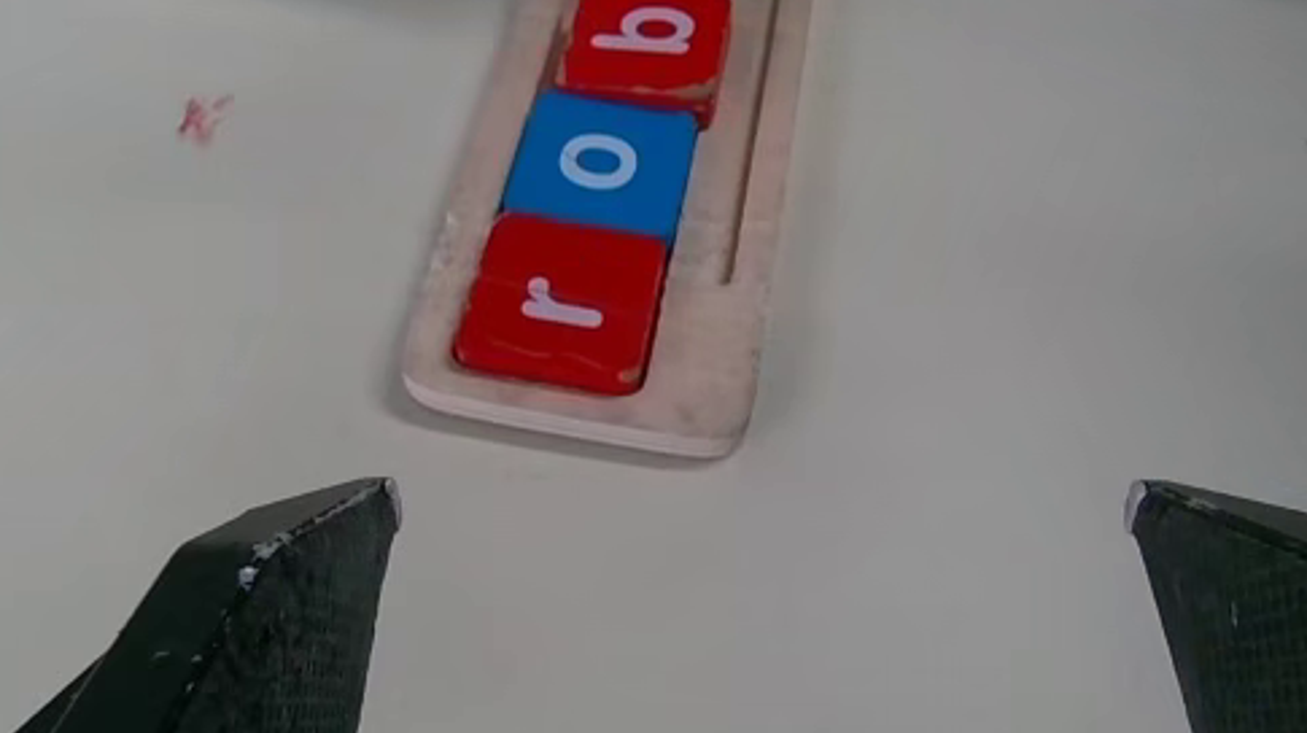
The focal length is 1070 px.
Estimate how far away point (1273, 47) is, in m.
0.237
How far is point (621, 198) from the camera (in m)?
0.189
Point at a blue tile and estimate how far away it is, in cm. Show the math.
Position in the image: (596, 163)
Edge pixels: (521, 148), (686, 179)
Span in the image = sqrt((686 - 521)^2 + (179 - 148)^2) = 168 px
Physical span: about 3.0 cm
Distance = focal length * physical span / span in the image = 1070 * 3.0 / 168 = 19.1 cm
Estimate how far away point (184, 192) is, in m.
0.185
